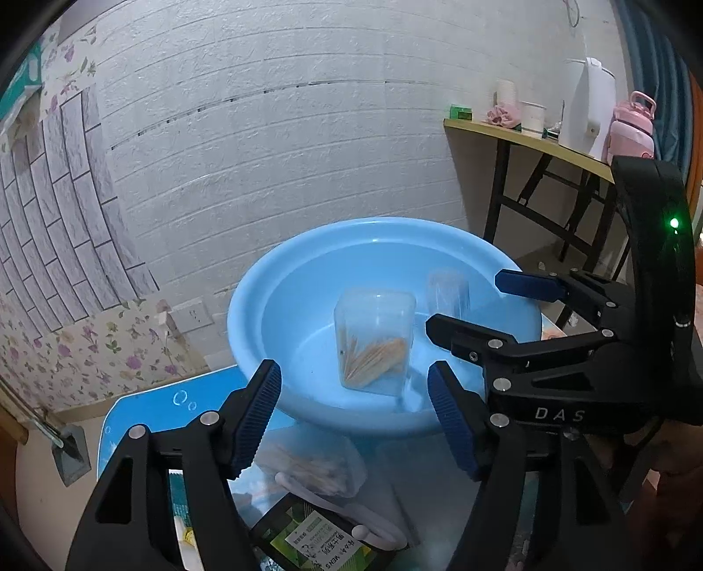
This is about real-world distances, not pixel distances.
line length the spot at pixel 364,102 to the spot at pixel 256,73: 26.8 cm
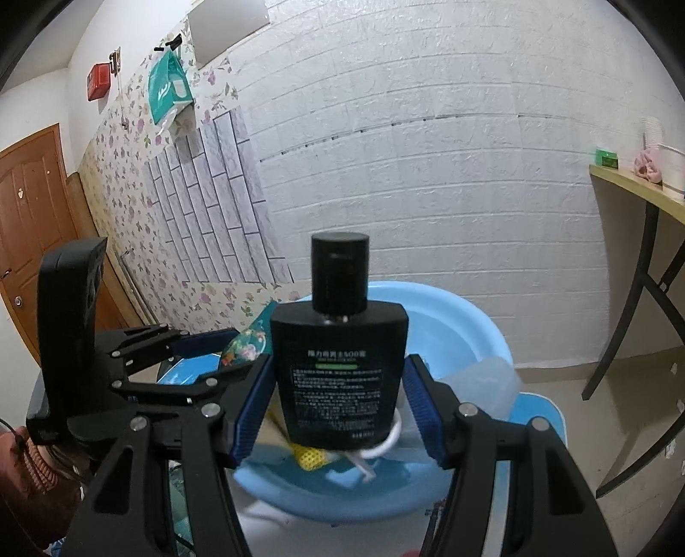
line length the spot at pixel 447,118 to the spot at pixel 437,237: 29.1 cm
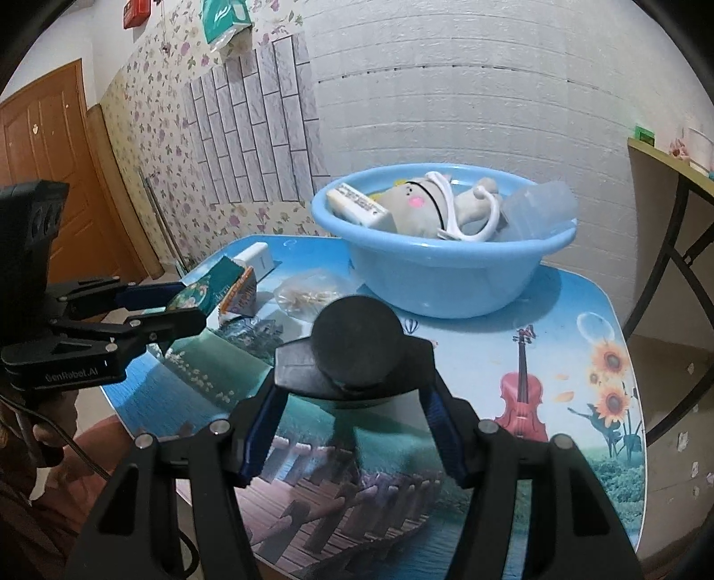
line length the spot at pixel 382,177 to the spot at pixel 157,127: 132.2 cm
